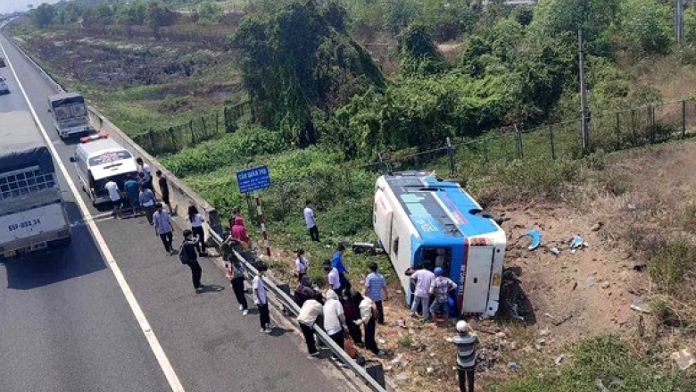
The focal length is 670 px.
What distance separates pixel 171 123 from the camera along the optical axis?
45992 mm

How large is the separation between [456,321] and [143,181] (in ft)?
39.3

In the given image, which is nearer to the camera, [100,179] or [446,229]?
[446,229]

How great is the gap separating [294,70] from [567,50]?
14232 mm

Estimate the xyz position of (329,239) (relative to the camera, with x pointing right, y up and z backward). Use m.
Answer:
(-0.57, -1.36, -20.80)

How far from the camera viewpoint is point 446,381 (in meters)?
12.5

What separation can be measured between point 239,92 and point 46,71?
24418 mm

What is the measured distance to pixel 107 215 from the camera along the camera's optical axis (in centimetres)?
2223

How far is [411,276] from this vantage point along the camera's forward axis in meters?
15.3

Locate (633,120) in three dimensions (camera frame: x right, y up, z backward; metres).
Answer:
(11.11, 2.96, -26.15)

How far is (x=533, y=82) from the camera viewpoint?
3145cm

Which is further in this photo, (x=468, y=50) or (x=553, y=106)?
(x=468, y=50)

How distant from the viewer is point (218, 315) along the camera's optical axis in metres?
14.6

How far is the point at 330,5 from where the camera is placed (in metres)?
39.7

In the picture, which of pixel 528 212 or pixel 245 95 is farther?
pixel 245 95

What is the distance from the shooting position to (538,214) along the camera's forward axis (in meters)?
19.6

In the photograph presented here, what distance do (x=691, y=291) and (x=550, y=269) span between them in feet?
11.4

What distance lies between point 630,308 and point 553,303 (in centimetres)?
183

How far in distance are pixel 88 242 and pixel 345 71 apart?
63.4ft

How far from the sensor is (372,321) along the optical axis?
42.5 ft

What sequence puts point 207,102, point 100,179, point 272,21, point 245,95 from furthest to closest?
point 207,102
point 245,95
point 272,21
point 100,179

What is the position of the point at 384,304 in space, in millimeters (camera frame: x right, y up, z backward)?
(889, -2680, -16511)

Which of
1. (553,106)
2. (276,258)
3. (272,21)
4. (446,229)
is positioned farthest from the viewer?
(272,21)
